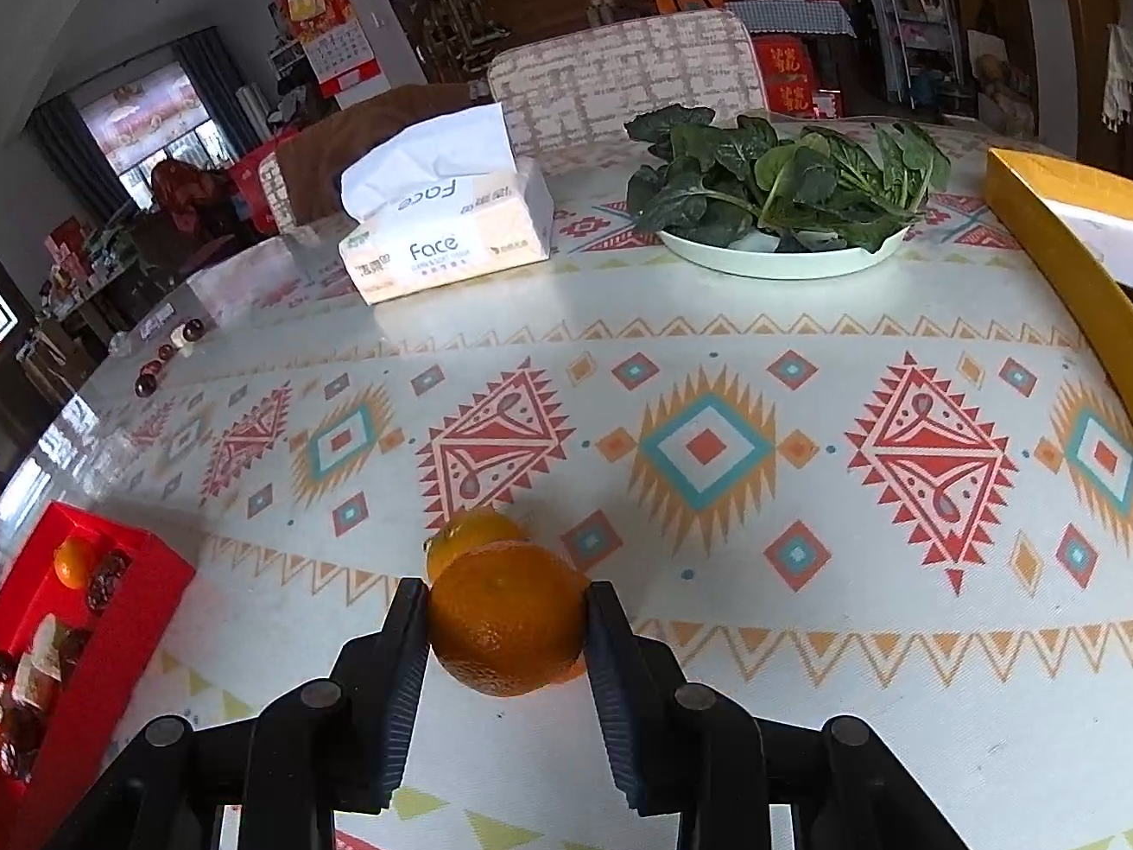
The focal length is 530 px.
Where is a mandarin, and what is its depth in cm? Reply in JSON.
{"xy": [506, 610], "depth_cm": 10.4}
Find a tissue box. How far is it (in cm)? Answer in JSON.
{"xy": [458, 228], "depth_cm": 30.9}
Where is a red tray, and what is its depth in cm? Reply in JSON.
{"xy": [98, 684], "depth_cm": 18.2}
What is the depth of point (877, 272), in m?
0.212
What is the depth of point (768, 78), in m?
1.366
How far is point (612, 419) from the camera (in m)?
0.212
